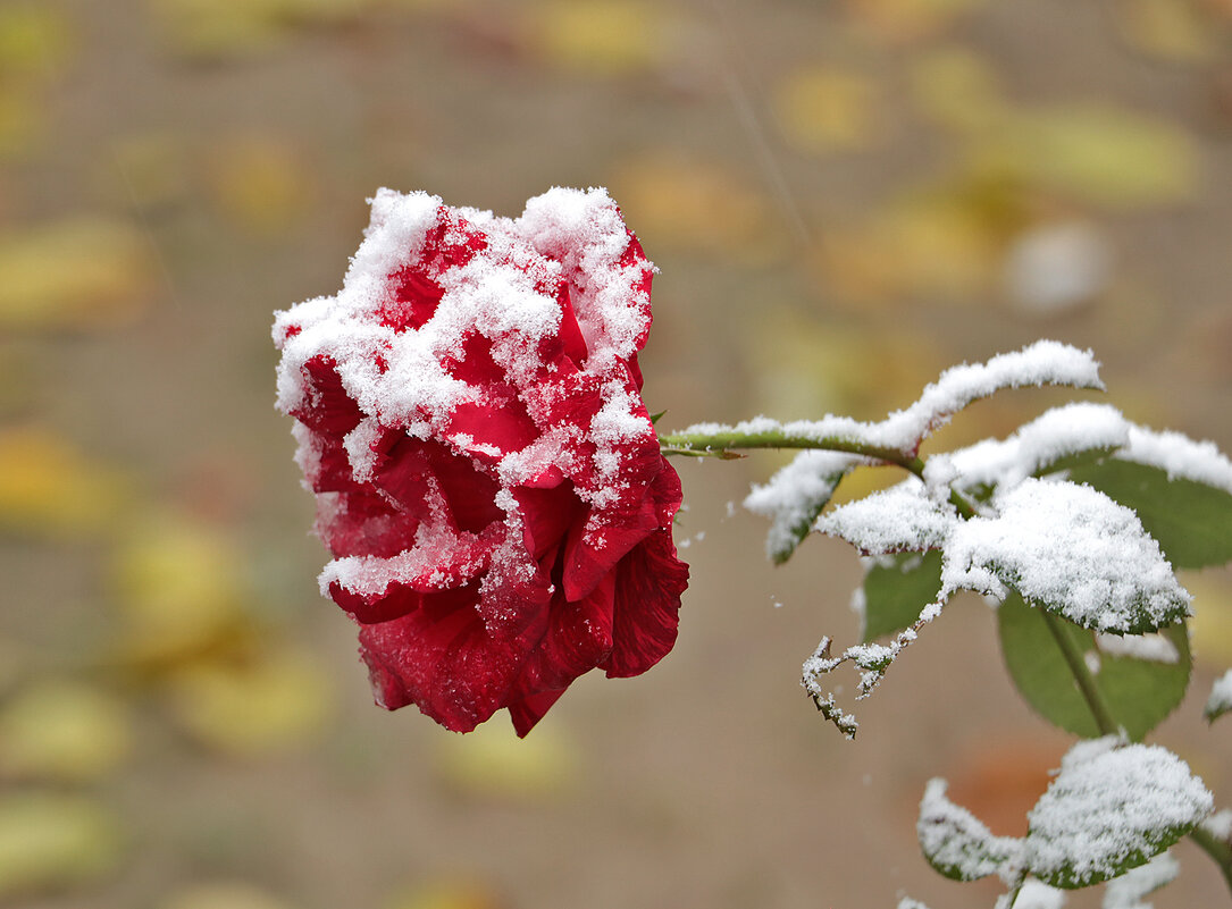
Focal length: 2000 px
How far off is the red rose located at (488, 455) from the green stem located at (785, 443)? Answer in a sentence. Answer: distance from the green stem located at (785, 443) to the red rose located at (488, 455) is roughly 5.1 cm
How far off is the point at (541, 329) from the green leaf located at (1069, 560)? Answer in a sentence. Answer: distance from the green leaf located at (1069, 560) to the point at (541, 329) is roughly 8.8 cm
How far off is the point at (503, 278) from the point at (658, 482)? Answer in a sentence. Answer: distance from the point at (658, 482) to the point at (503, 278) is roughly 3.8 cm
Give the depth of the red rose relative to the camera. Answer in a sentence. Answer: The camera is separated from the red rose by 29.2 cm.
Need depth of the green stem located at (785, 443) from the camera. Answer in a sentence. Answer: The range from the camera to the green stem located at (785, 443) is 31.5 cm.
How far away does the green leaf located at (1069, 560) sit from the point where this was shot? Answer in a sentence. Answer: The range from the camera to the green leaf located at (1069, 560) is 30.5 cm.
Depth reading at the point at (503, 278)? Answer in a sentence. Answer: The distance from the camera to the point at (503, 278) is 29.8 cm.
Does the point at (333, 414) fall at a range of less than 60 cm from the camera? Answer yes or no. Answer: Yes
